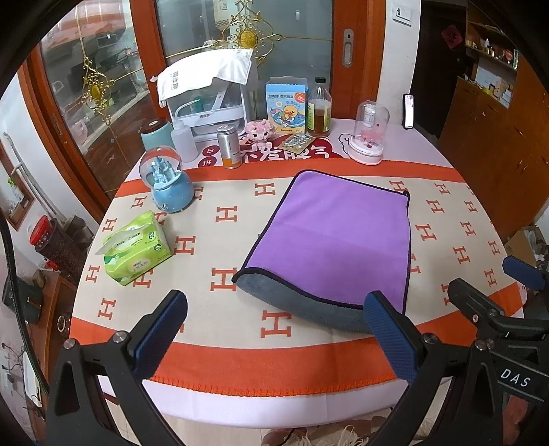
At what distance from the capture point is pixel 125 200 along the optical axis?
0.51 meters

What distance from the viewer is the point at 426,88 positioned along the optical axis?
1.83 m

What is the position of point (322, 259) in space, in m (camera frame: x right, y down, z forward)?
(0.087, 0.048, 0.367)

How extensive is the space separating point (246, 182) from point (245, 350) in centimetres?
37.5

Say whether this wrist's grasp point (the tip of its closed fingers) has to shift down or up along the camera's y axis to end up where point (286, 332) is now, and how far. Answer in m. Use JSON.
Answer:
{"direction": "down", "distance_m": 0.119}

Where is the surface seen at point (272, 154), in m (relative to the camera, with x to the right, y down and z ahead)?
(-0.002, -0.224, 0.579)

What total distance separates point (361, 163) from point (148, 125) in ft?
2.13

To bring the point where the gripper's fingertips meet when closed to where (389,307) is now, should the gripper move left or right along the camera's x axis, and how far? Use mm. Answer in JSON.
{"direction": "right", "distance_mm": 58}

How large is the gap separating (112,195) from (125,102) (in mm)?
657

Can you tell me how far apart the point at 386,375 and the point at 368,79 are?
90.2 cm

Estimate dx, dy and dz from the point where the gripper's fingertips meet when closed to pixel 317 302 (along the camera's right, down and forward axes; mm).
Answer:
(70, 75, 183)

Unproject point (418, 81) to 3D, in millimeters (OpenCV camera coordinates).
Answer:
(2118, -2199, 1911)

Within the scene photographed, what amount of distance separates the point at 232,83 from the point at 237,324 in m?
0.62

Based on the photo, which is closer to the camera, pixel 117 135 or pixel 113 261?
pixel 113 261

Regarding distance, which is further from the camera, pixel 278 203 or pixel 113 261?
pixel 278 203

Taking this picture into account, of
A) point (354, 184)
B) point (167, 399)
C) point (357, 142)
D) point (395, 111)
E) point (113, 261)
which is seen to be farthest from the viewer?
point (395, 111)

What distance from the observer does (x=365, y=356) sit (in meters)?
0.26

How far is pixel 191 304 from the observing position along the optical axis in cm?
33.1

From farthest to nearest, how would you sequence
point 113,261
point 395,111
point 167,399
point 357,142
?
1. point 395,111
2. point 357,142
3. point 113,261
4. point 167,399

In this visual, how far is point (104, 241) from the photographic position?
1.391ft

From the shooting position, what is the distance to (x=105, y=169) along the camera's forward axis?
91.0 centimetres

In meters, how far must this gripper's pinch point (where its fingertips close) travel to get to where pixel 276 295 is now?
0.20

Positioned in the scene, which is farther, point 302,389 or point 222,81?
point 222,81

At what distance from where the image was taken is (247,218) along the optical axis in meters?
0.44

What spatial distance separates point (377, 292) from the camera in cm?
10.2

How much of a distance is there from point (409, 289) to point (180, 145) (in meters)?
0.67

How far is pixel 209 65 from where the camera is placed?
0.44 meters
